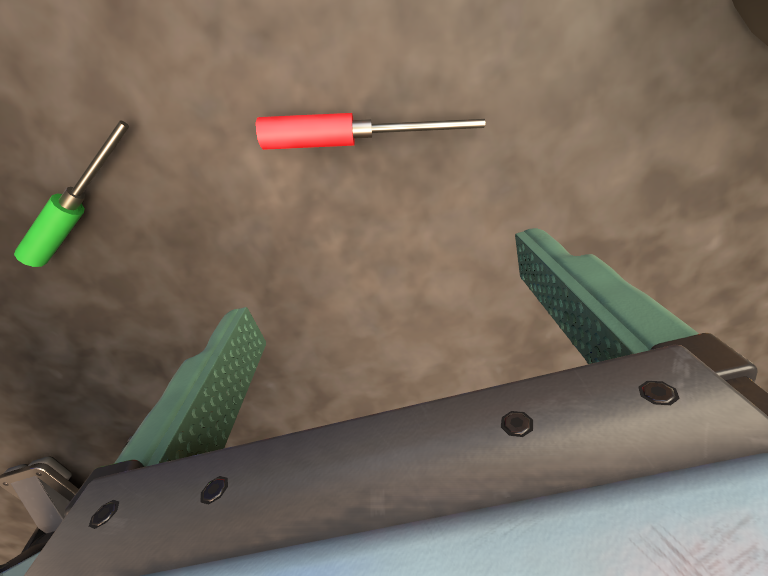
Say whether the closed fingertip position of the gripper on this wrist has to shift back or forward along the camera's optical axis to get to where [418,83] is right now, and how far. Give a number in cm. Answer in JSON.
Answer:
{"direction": "forward", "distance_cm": 18.2}

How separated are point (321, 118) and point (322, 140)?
1.8cm

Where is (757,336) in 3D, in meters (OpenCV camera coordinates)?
(0.479, 0.062, 0.475)

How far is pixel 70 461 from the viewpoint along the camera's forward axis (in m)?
0.584

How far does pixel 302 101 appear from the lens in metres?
0.341

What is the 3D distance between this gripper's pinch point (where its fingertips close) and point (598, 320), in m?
0.082

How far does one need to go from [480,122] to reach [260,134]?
0.648 ft

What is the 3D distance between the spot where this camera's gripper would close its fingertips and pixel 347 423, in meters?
0.090

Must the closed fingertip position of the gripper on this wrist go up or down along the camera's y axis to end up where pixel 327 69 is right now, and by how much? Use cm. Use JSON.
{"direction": "up", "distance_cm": 19.6}

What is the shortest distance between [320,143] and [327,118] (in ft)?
0.072

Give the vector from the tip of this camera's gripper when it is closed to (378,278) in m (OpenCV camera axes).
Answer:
(-0.006, -0.013, 0.277)

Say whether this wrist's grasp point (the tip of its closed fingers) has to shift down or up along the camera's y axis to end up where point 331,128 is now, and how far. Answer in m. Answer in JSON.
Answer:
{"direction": "up", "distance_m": 0.142}

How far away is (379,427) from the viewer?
63 mm

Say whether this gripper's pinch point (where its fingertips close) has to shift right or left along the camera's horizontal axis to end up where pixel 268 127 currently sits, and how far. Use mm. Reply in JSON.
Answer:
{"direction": "left", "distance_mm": 102}

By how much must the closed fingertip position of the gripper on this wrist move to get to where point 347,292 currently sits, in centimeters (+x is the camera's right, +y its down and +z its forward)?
(-4.3, 0.4, 28.6)

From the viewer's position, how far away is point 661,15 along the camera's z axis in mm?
311

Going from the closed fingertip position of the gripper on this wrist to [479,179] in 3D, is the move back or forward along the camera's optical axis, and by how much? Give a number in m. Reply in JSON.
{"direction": "forward", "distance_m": 0.223}

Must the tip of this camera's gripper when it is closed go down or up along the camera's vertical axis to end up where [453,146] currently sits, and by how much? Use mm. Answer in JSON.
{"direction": "up", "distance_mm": 139}

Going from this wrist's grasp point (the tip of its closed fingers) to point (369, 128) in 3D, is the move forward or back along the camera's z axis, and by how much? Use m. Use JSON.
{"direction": "forward", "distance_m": 0.180}

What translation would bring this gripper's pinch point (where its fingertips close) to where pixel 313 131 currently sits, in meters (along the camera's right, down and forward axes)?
(-0.062, -0.140, 0.175)
